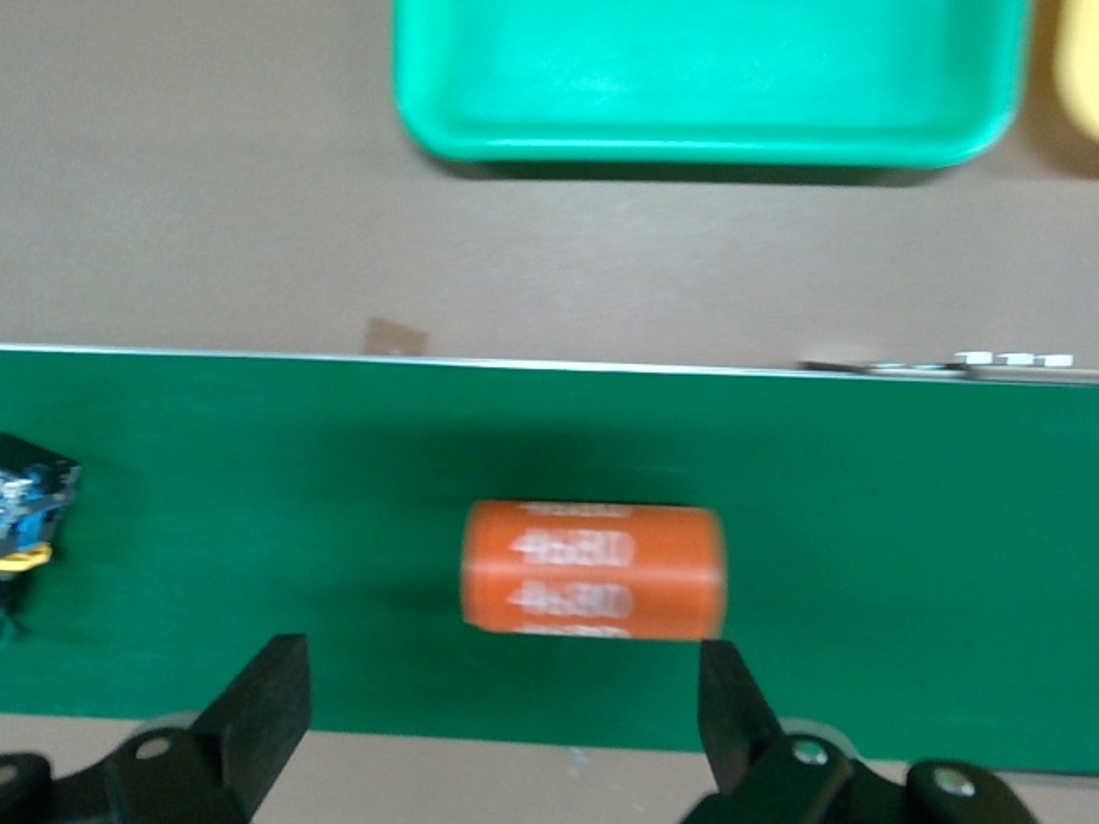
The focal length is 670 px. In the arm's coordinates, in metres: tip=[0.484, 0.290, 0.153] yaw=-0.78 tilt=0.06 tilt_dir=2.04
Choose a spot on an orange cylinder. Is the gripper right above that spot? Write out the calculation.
Orange cylinder: at (605, 570)
Going straight down, the gripper lands at: (522, 605)
Error right in the image ≈ 0.025 m
Error up in the image ≈ 0.010 m
Image right, in the arm's axes = (cos(yaw), sin(yaw)) = (cos(-0.78), sin(-0.78)) = (0.711, -0.703)
Image up, in the arm's axes = (-sin(yaw), cos(yaw)) = (0.703, 0.711)
Move = error right * image right + error up * image up = 0.025 * (0.711, -0.703) + 0.010 * (0.703, 0.711) = (0.025, -0.010) m
Goal = tip + move = (0.484, 0.290) + (0.025, -0.010) = (0.509, 0.280) m
Length of the move = sqrt(0.025^2 + (-0.010)^2) = 0.027 m
Lined up (within 0.02 m)? 0.027 >= 0.02, so no
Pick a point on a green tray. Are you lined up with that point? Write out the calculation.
Green tray: at (730, 81)
Going straight down, the gripper lands at: (522, 605)
Error right in the image ≈ 0.083 m
Error up in the image ≈ 0.192 m
Image right, in the arm's axes = (cos(yaw), sin(yaw)) = (cos(-0.78), sin(-0.78)) = (0.711, -0.703)
Image up, in the arm's axes = (-sin(yaw), cos(yaw)) = (0.703, 0.711)
Move = error right * image right + error up * image up = 0.083 * (0.711, -0.703) + 0.192 * (0.703, 0.711) = (0.194, 0.078) m
Goal = tip + move = (0.484, 0.290) + (0.194, 0.078) = (0.678, 0.368) m
Length of the move = sqrt(0.194^2 + 0.078^2) = 0.209 m
Lined up (within 0.02 m)? 0.209 >= 0.02, so no
